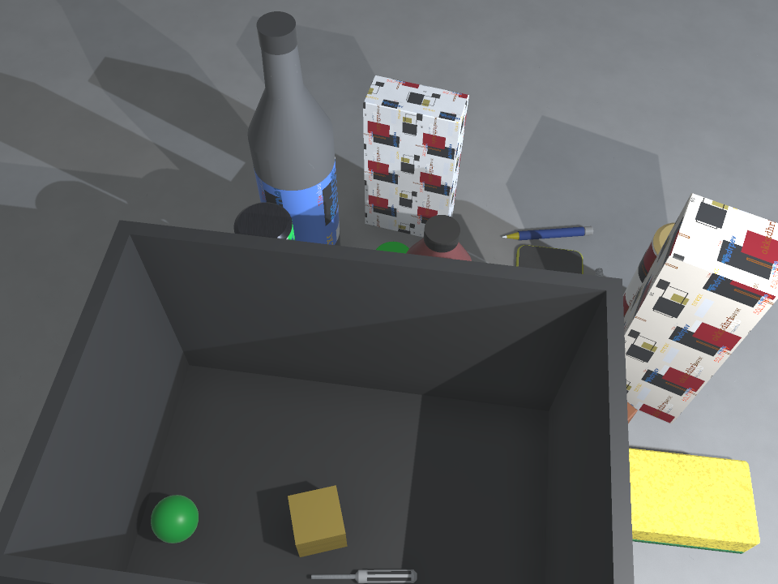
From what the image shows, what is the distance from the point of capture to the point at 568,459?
2.014 ft

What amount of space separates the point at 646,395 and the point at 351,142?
0.45 meters

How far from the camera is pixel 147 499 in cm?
68.2

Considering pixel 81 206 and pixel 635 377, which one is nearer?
pixel 635 377

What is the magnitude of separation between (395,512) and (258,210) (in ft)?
0.98

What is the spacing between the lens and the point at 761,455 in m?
0.72

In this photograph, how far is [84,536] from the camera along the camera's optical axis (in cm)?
55.6

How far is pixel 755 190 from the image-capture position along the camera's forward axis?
35.11 inches

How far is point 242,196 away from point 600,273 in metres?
0.41

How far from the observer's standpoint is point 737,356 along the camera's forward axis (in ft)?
2.54

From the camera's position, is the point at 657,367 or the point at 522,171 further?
the point at 522,171

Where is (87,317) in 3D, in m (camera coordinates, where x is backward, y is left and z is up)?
(-0.533, 0.212, -0.018)

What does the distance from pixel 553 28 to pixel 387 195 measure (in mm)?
419

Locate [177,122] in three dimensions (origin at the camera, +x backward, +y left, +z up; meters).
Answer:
(-0.936, 0.261, 0.208)

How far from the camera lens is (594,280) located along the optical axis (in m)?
0.56

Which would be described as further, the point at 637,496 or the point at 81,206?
the point at 81,206

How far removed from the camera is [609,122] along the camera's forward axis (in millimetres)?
948
